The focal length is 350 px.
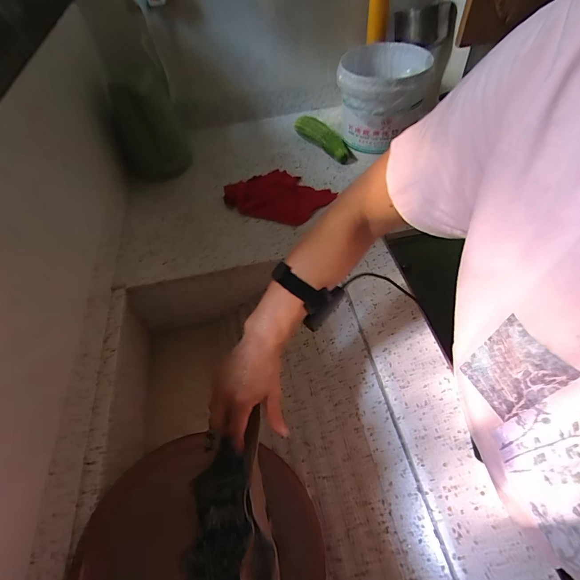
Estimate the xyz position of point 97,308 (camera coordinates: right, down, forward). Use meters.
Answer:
(-0.347, 0.033, 0.630)

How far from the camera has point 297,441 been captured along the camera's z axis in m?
0.600

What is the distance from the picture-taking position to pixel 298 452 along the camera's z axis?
59.1cm

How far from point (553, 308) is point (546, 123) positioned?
11.2cm

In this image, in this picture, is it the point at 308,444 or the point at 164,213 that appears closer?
the point at 308,444

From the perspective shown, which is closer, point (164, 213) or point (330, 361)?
point (330, 361)

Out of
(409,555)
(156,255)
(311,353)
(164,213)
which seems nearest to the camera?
(409,555)

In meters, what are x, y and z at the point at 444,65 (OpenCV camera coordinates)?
(0.406, -0.590, 0.919)

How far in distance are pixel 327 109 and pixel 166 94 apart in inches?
18.43

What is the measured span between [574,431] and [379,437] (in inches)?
12.39

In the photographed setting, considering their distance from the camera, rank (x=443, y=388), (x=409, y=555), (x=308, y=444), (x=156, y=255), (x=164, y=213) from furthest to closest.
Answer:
(x=164, y=213)
(x=156, y=255)
(x=308, y=444)
(x=443, y=388)
(x=409, y=555)

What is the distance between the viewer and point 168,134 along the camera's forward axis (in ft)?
2.907

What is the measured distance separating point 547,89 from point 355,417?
48.6 centimetres

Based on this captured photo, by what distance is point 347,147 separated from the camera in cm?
90.5

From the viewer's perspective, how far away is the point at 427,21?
0.857m

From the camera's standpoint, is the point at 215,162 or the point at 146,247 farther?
the point at 215,162

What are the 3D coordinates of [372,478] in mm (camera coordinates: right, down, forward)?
(121, 275, 512)

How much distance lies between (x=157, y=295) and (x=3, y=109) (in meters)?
0.423

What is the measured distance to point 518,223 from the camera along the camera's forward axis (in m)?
0.233

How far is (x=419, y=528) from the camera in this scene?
0.454 metres

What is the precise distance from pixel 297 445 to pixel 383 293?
0.309 metres

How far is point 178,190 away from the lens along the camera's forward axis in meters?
0.878

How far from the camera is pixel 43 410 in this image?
1.448ft
